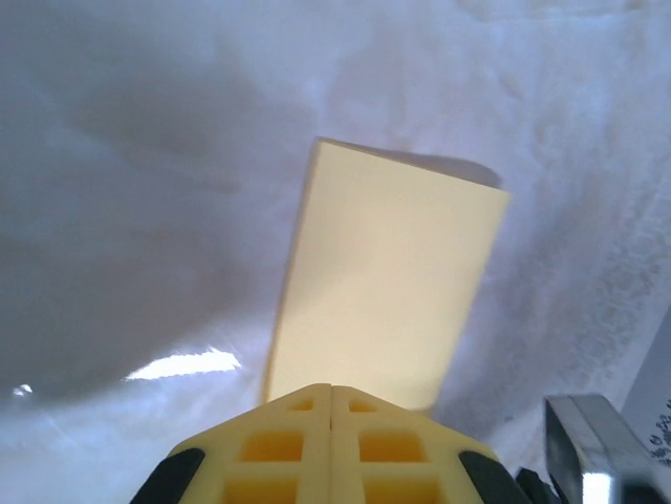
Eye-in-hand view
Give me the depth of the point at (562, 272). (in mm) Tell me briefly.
The point at (562, 272) has a depth from the camera of 242 mm.
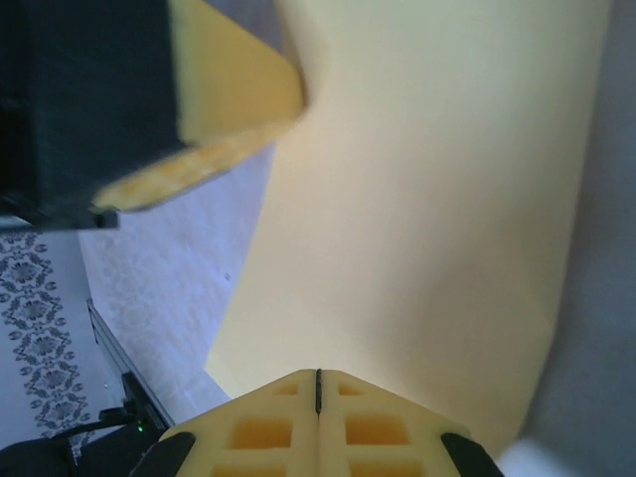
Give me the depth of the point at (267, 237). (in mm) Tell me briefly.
The point at (267, 237) has a depth from the camera of 149 mm.
